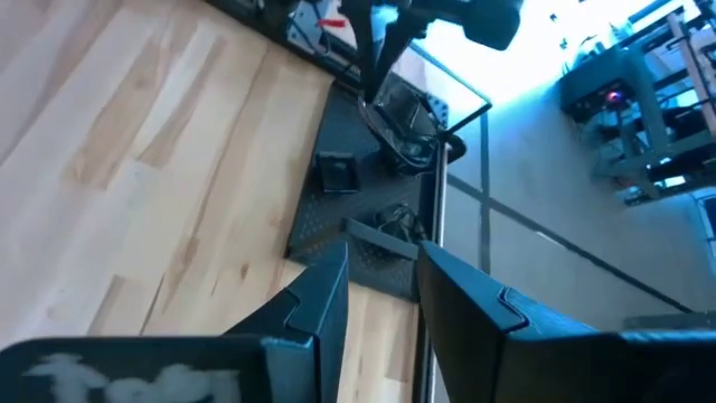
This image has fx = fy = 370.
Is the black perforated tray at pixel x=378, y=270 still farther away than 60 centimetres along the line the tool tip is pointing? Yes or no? No.
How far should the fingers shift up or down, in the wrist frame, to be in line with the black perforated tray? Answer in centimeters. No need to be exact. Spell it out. Twenty-four centimetres down.
